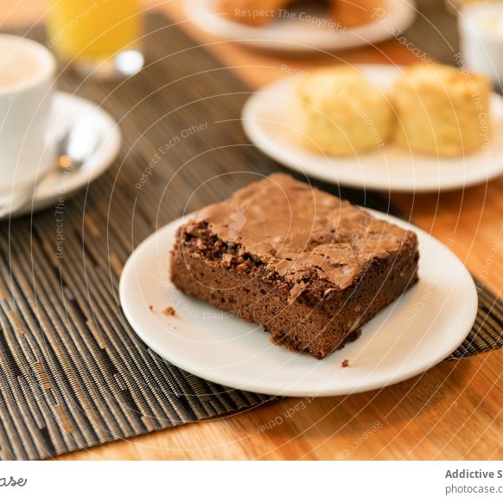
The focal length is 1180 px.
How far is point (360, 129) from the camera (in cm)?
66.1
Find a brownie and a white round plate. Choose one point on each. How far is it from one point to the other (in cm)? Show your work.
Brownie: at (294, 262), depth ≈ 51.6 cm
White round plate: at (283, 367), depth ≈ 50.3 cm
Difference across the image ≈ 4.5 cm
Depth difference = 51.6 − 50.3 = 1.3 cm
Straight-line distance = √(difference across the image² + depth difference²) = √(4.5² + 1.3²) = 4.7 cm
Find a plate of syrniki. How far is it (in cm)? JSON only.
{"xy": [389, 126], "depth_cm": 67.2}
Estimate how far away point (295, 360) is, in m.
0.51
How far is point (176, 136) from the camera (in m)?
0.69
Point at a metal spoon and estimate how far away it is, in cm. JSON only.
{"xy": [60, 167], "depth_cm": 62.2}
